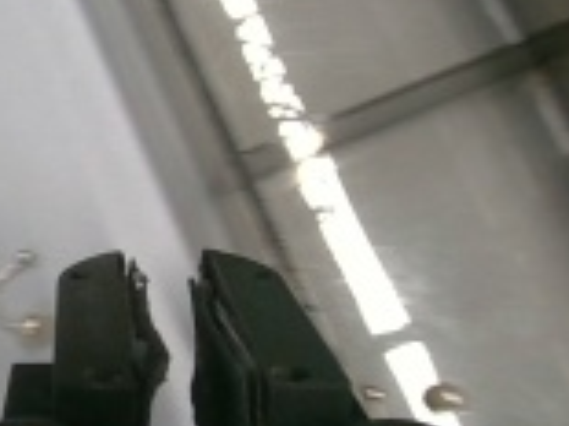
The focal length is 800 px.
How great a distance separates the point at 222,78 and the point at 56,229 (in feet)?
0.141

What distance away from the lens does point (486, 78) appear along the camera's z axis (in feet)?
0.539

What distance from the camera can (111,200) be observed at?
14.7cm

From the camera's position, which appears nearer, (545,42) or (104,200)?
(104,200)

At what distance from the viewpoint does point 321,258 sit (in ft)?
0.495

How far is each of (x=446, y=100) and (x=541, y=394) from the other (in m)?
0.056

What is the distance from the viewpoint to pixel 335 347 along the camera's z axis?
14.7cm

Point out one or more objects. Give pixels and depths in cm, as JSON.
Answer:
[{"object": "tinted box wall", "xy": [512, 148], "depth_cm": 16.2}]

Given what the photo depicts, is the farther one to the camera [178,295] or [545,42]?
[545,42]

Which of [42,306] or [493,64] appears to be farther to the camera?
[493,64]

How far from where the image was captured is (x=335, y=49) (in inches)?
6.38

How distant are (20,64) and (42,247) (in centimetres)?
3.7

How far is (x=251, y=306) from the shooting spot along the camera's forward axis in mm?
87

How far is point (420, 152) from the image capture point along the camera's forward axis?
6.26 inches

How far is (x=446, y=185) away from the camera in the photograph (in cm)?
15.8

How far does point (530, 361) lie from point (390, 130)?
48 mm

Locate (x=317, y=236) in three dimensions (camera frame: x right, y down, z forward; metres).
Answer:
(0.005, 0.005, 0.152)

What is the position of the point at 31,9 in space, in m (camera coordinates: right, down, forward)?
(-0.050, -0.041, 0.155)
